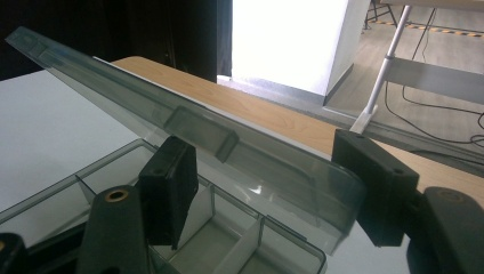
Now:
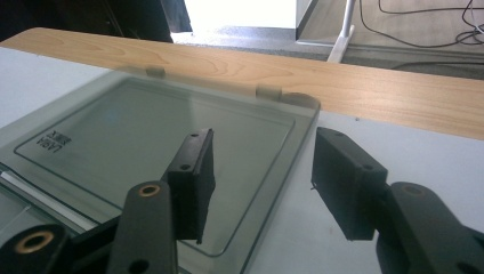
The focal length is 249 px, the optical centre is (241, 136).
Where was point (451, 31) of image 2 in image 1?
[466, 131]
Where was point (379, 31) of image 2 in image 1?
[400, 115]
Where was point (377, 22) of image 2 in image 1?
[398, 107]
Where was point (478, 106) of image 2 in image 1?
[479, 196]
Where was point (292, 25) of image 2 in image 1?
[322, 92]
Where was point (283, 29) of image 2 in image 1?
[314, 93]
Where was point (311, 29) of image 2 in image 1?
[337, 99]
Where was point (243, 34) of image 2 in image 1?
[276, 90]
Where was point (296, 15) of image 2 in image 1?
[327, 84]
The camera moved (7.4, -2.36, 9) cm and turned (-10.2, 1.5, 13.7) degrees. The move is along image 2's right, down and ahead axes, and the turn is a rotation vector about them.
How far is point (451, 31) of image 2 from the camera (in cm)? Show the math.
Same point in image 1: (466, 131)
Lens distortion: small
Corrected for the turn = (466, 131) rotated by (10.2, -1.5, -13.7) degrees = (450, 33)
Disparity in y = 33 − 31 = 2 px, too small to triangulate
Depth by eye ≈ 145.1 cm
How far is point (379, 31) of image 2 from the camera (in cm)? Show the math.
Same point in image 1: (400, 115)
Lens distortion: small
Corrected for the turn = (400, 115) rotated by (10.2, -1.5, -13.7) degrees = (383, 32)
Disparity in x = 383 − 379 = 4 px, too small to triangulate
Depth by eye ≈ 153.9 cm
